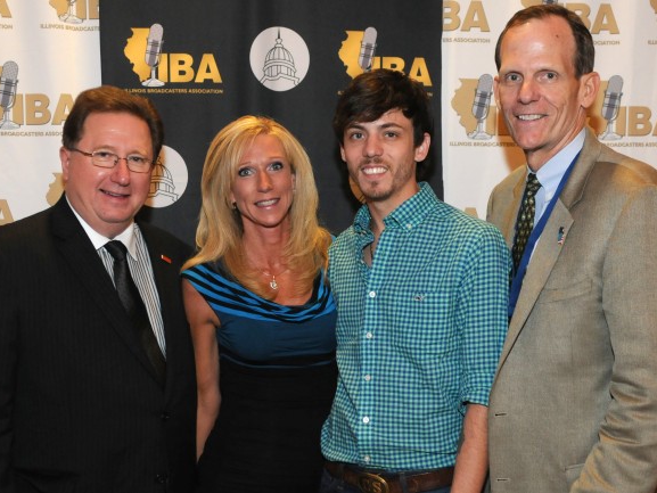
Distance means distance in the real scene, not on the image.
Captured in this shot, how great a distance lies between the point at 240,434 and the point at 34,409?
802 millimetres

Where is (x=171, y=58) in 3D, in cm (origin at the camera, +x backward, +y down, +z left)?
(-369, -89, 74)

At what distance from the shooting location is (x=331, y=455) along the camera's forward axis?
2494mm

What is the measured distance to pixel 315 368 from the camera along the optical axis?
9.54 ft

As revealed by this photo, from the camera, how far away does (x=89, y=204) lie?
8.15ft

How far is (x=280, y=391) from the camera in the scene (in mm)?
2860

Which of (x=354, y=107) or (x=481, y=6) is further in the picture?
(x=481, y=6)

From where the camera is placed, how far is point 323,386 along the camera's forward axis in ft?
9.55

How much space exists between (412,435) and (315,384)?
0.67m

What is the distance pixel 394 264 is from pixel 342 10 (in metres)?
1.82

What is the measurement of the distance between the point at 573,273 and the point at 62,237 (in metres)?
1.53

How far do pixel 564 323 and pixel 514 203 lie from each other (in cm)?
62

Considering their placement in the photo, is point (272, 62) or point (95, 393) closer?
point (95, 393)

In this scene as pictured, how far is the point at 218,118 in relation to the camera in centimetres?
374

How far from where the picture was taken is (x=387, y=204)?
249 cm

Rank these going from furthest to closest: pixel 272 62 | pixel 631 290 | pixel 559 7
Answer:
pixel 272 62 → pixel 559 7 → pixel 631 290

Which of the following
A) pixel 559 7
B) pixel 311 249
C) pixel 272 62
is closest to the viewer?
pixel 559 7

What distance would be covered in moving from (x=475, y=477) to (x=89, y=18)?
2765 millimetres

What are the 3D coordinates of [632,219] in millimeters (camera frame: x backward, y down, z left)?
(-1994, -70, -779)

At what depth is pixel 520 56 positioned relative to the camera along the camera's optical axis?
90.4 inches

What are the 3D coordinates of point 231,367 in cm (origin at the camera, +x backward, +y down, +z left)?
(-296, 46, 37)

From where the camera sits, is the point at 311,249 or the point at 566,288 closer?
the point at 566,288

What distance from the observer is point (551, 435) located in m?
2.16
